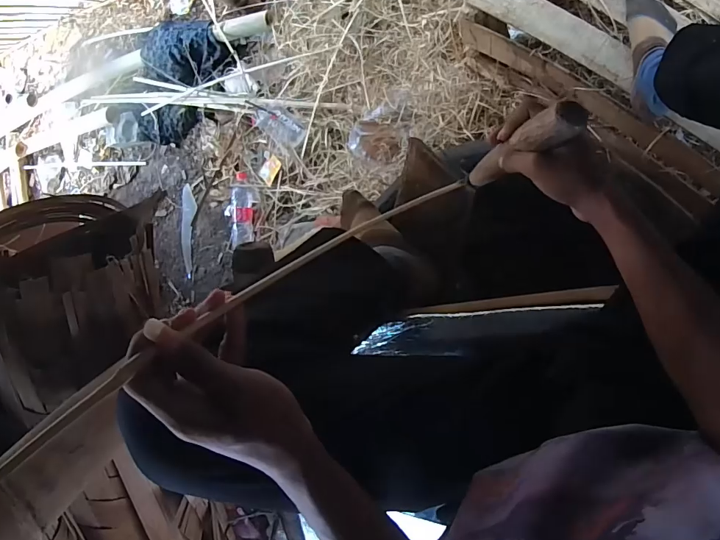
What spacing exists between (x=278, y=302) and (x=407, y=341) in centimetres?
16.9

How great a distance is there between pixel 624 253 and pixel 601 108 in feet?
1.443

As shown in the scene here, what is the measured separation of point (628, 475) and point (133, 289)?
617 millimetres

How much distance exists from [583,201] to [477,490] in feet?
0.842

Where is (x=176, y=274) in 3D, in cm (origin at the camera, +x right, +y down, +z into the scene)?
(-61.0, 1.3, 140.0)

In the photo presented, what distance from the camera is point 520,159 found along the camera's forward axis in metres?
0.373

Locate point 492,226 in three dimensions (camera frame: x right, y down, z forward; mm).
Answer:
(208, -70, 691)

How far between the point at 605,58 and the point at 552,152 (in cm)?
41.2

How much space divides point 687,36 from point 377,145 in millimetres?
678

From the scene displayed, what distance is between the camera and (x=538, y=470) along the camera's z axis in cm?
28.7

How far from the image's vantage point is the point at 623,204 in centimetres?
32.1

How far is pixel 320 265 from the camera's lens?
0.519m

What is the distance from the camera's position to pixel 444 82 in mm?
882

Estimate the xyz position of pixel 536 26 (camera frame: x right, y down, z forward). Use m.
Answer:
(0.272, -0.412, 0.631)

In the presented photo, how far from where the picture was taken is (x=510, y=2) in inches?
25.05

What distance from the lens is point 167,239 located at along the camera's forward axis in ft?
4.599

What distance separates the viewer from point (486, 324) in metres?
0.516

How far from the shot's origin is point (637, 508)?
0.708ft
